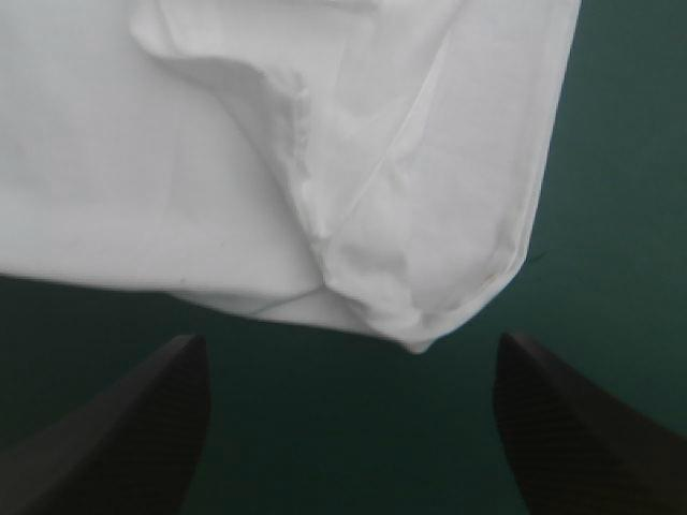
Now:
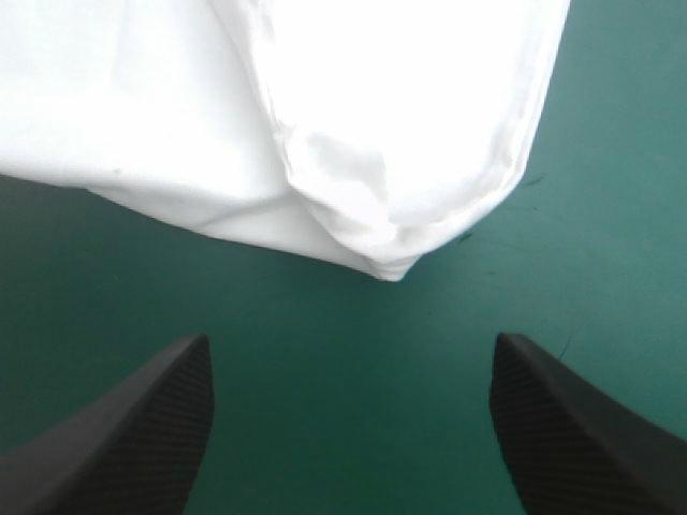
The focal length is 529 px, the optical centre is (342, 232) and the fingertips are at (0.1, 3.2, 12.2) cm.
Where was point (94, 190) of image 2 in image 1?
[164, 293]
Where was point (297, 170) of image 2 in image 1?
[333, 274]
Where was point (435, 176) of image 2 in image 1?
[449, 263]
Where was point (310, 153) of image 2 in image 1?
[343, 260]
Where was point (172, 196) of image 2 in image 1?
[228, 294]
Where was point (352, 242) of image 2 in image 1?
[384, 327]
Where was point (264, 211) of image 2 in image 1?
[305, 300]
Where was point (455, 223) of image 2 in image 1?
[470, 308]
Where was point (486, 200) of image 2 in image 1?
[495, 285]
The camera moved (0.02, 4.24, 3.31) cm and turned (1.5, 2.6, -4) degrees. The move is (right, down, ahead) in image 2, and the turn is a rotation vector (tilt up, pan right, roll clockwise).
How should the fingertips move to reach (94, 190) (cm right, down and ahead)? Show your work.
Same point in image 1: (164, 293)
Lens distortion: small
With the camera's turn undone = (164, 293) rotated by (-1.5, -2.6, 4) degrees = (132, 295)
Shift in y = 295 - 190 = 105 px
Pixels from centre = 295 - 232 = 63 px
Depth = (focal length * move down - pixels from centre * move ahead) / shift = (529 * 4.24 - 63 * 3.31) / 105 = (2242.96 - 208.53) / 105 = 2034.43 / 105 = 19.4 cm
Right of the camera ~ -8.9 cm
Down from the camera ~ -1.5 cm
From the fingertips = (right, down, depth) - fingertips = (-8.9, -1.5, 19.4) - (0.1, 3.2, 12.2) = (-9.0, -4.7, 7.2) cm
Would closing now pinch that exact spot? no
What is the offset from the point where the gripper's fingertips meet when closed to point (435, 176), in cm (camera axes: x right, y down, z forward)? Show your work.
Same point in image 1: (449, 263)
Lens distortion: small
With the camera's turn undone = (449, 263) rotated by (-1.5, -2.6, 4) degrees = (422, 283)
Shift in y = 283 - 176 = 107 px
Pixels from centre = 283 - 232 = 51 px
Depth = (focal length * move down - pixels from centre * move ahead) / shift = (529 * 4.24 - 51 * 3.31) / 107 = (2242.96 - 168.81) / 107 = 2074.15 / 107 = 19.4 cm
Right of the camera = (x - centre x) * depth / focal length = (435 - 342) * 19.4 / 529 = 3.4 cm
Down from the camera = (y - centre y) * depth / focal length = (176 - 232) * 19.4 / 529 = -2.1 cm
From the fingertips = (right, down, depth) - fingertips = (3.4, -2.1, 19.4) - (0.1, 3.2, 12.2) = (3.3, -5.3, 7.2) cm
Would closing now pinch that exact spot? no
